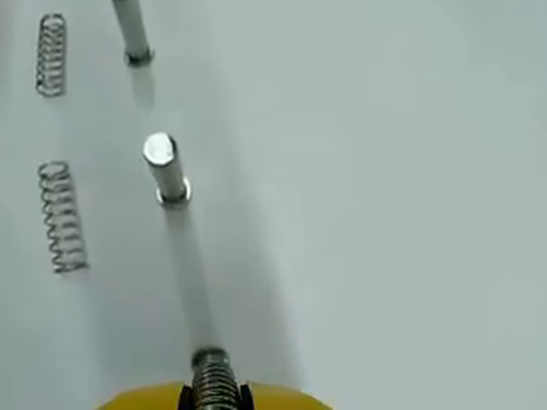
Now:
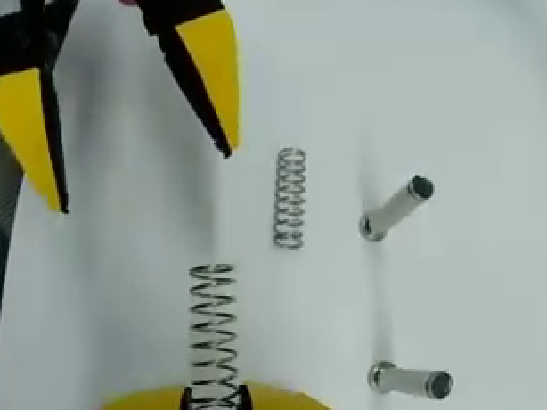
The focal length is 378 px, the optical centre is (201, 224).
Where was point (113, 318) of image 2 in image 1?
out of view
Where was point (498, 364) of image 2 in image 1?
[347, 160]
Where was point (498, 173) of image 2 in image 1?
out of view
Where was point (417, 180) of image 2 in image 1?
out of view
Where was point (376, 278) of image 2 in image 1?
[155, 96]
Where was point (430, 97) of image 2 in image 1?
out of view
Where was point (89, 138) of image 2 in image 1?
out of view
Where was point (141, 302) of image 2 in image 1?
out of view
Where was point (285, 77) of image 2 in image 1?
out of view
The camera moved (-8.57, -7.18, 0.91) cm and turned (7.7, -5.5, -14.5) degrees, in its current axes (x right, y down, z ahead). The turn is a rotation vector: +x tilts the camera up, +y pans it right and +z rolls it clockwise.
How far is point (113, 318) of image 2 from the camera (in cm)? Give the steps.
Same point in image 1: out of view, so can't triangulate
Depth: about 18.5 cm
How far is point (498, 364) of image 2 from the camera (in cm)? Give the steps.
Same point in image 1: (347, 160)
Lens distortion: too large to triangulate
Depth: about 16.5 cm
